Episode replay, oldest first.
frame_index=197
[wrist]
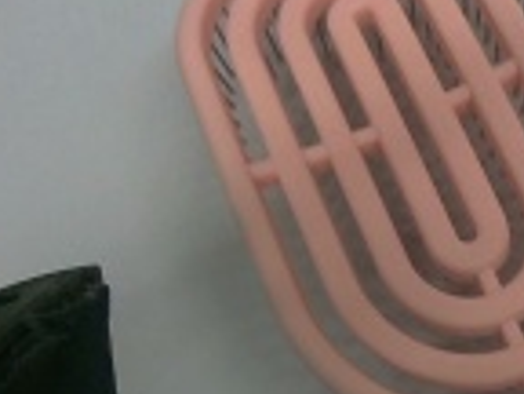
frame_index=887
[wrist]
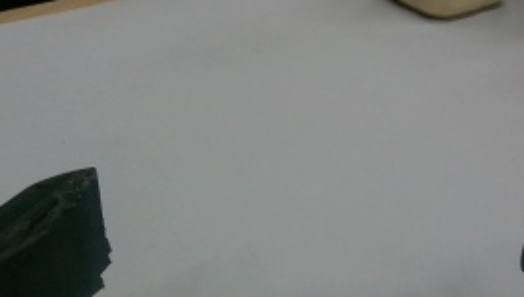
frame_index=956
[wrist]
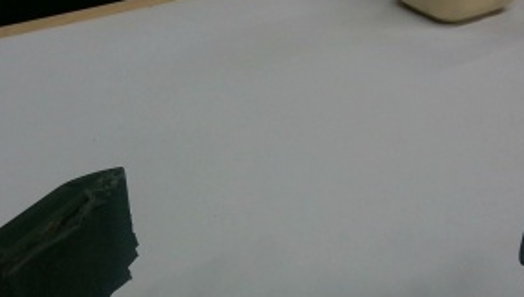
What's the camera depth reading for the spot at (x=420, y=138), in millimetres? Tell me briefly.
Looks like 211 mm.
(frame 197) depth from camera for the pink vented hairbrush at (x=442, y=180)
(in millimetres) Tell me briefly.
143 mm.
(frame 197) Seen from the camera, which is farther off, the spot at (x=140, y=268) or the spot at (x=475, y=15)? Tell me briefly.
The more distant is the spot at (x=140, y=268).
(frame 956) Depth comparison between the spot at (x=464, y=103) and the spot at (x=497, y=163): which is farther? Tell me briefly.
The spot at (x=464, y=103) is deeper.
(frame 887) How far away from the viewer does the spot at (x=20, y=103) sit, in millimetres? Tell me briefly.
That's 269 mm.
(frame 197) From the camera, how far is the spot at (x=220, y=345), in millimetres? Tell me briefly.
Maybe 176 mm.
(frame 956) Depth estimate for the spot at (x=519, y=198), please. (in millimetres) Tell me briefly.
Estimated at 171 mm.
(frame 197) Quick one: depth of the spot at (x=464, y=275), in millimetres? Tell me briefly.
Its depth is about 133 mm.
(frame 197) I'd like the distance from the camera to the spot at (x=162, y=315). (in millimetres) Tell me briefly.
The spot at (x=162, y=315) sits about 182 mm away.
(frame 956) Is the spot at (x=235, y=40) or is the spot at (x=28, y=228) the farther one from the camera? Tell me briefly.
The spot at (x=235, y=40) is more distant.
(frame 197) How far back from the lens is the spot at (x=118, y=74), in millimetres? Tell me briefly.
It's roughly 207 mm from the lens.
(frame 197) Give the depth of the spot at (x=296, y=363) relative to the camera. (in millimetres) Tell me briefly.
Somewhere near 169 mm.
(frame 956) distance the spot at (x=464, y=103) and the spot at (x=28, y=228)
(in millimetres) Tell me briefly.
My estimate is 232 mm.
